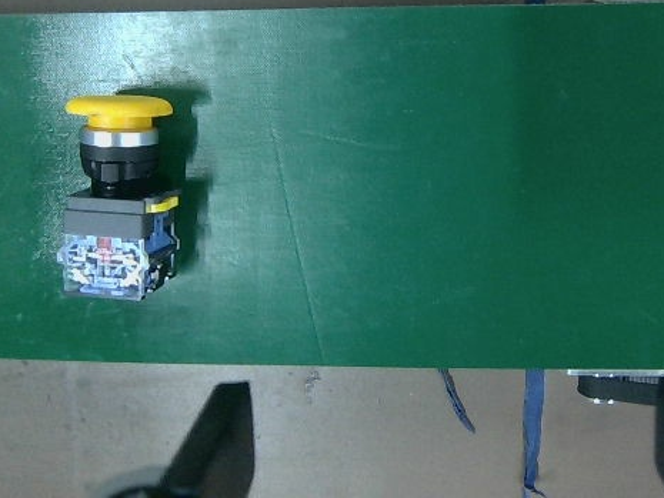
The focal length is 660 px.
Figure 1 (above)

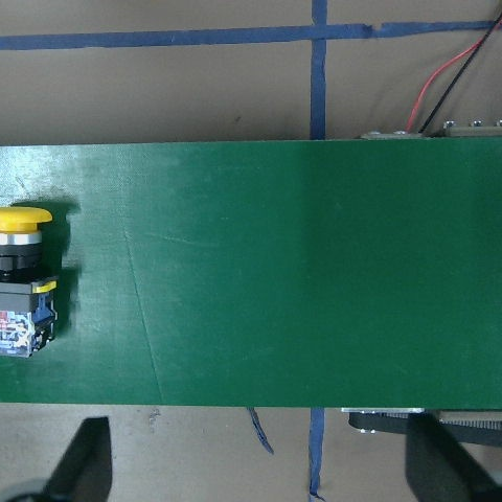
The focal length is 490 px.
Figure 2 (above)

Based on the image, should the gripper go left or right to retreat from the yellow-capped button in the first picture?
right

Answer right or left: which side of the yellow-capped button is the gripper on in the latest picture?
right

